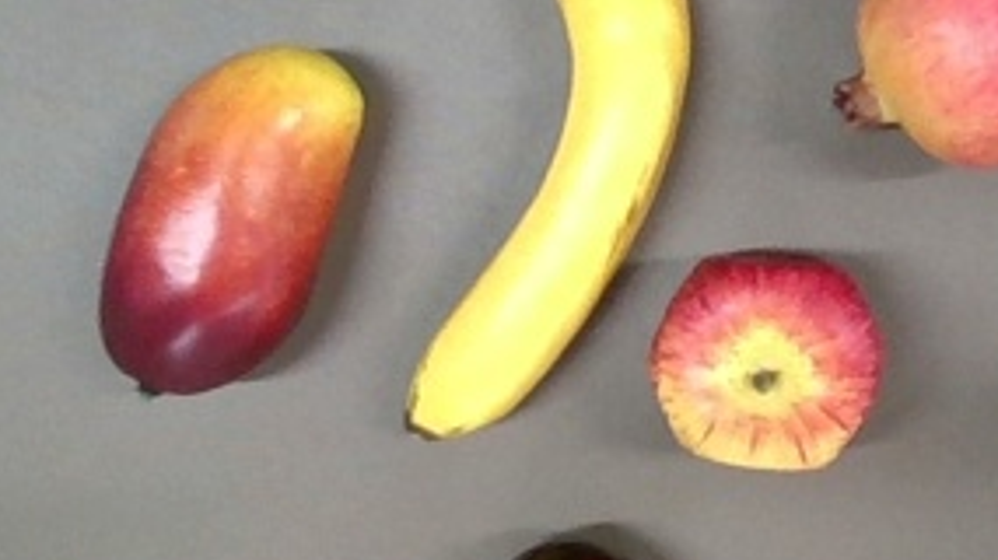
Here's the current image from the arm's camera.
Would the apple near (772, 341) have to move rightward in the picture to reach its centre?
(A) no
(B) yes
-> (A) no
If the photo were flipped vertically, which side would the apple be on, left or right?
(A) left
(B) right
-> (B) right
